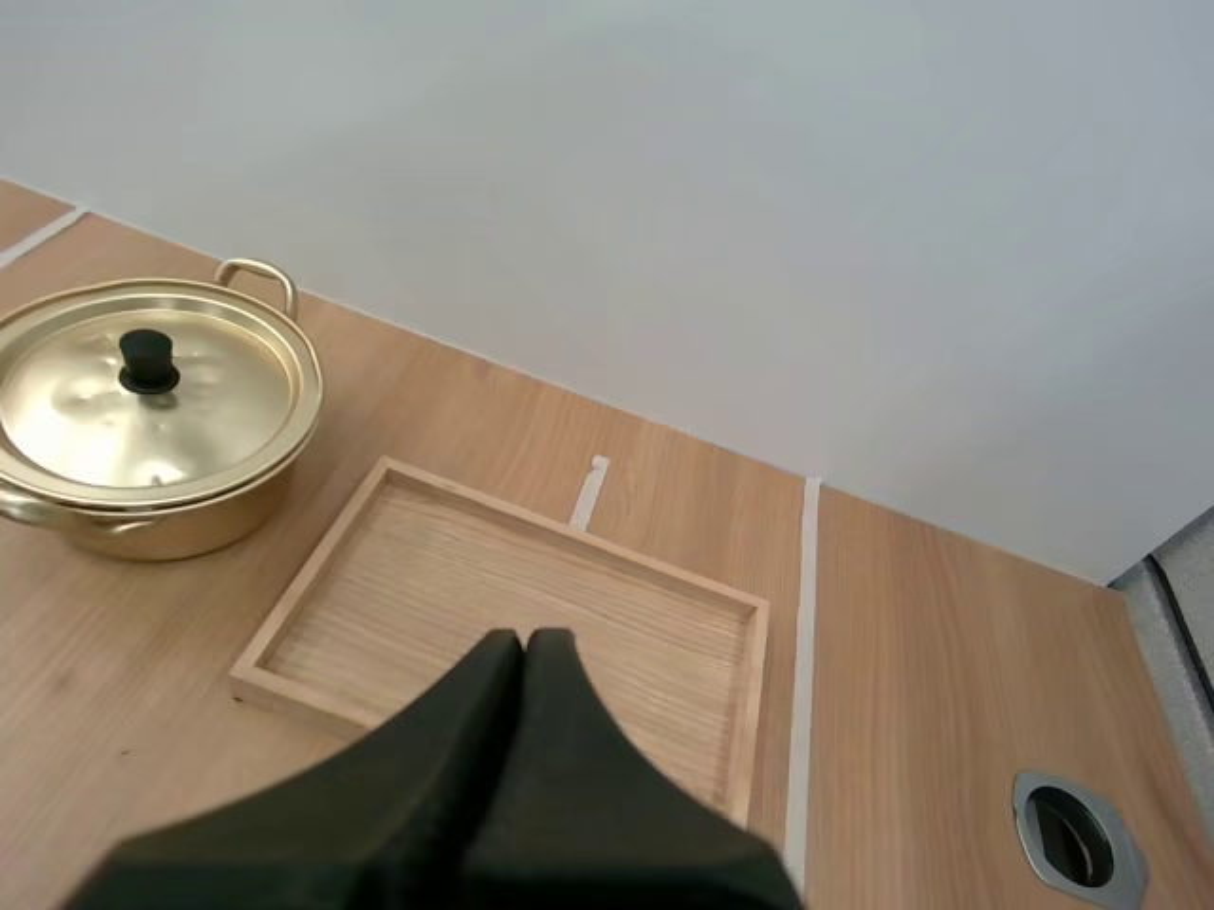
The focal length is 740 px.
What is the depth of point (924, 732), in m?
0.458
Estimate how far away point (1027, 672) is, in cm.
51.6
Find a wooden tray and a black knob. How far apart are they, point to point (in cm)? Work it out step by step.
Wooden tray: at (515, 607), depth ≈ 43.2 cm
Black knob: at (150, 363), depth ≈ 36.7 cm
Gap in the image plane ≈ 22.0 cm
Depth gap = 43.2 - 36.7 = 6.5 cm
Distance = √(gap in the image plane² + depth gap²) = √(22.0² + 6.5²) = 22.9 cm
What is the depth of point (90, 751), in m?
0.332
